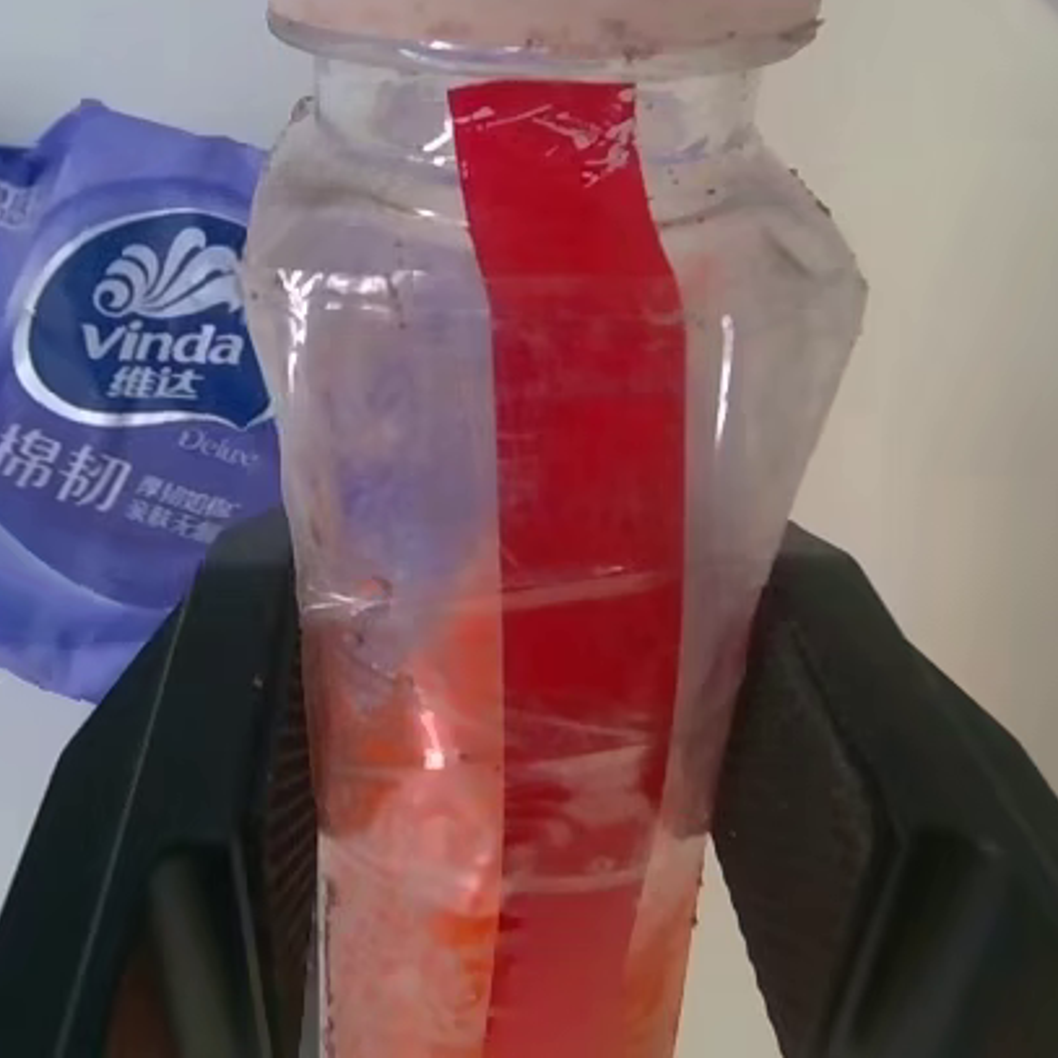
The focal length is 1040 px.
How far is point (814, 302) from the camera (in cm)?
6.5
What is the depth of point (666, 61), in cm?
6.3
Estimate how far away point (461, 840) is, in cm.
7.6
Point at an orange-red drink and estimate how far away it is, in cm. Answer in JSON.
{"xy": [419, 877], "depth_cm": 7.8}
